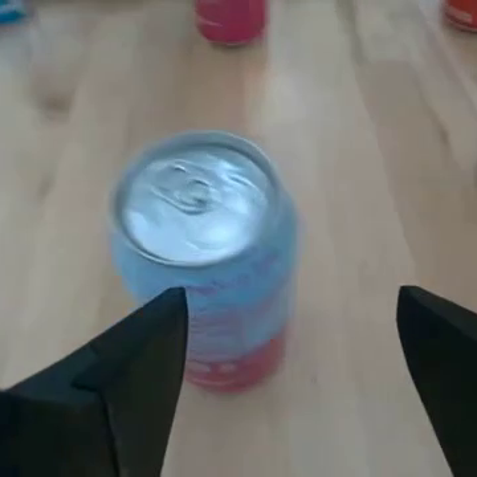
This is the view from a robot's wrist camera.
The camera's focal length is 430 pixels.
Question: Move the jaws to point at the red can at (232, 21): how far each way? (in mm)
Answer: 24 mm to the left; 100 mm up

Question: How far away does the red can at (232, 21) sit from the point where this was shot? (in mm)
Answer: 363 mm

